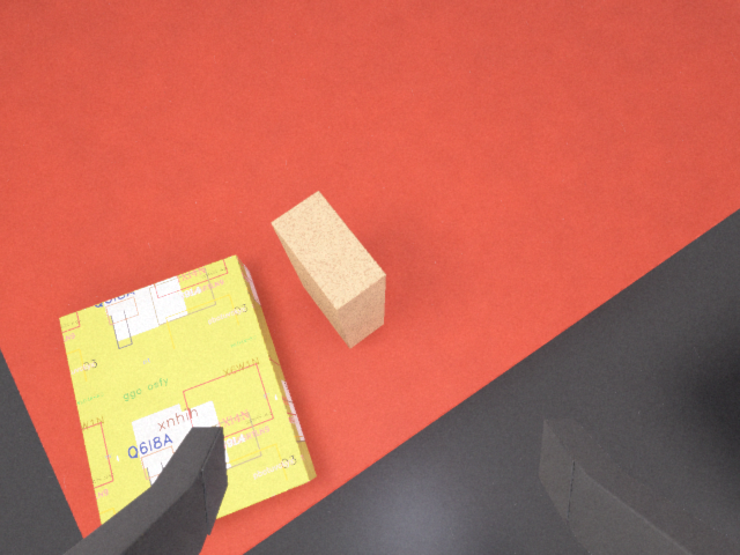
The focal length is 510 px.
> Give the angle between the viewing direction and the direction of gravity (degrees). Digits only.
17
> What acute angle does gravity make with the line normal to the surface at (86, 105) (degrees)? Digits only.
0
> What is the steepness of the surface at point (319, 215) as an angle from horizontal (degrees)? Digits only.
0
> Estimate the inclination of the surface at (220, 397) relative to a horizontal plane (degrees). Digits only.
0
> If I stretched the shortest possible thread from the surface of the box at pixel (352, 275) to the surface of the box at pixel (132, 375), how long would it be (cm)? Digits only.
5.4
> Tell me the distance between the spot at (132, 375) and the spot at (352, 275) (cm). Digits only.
27.0
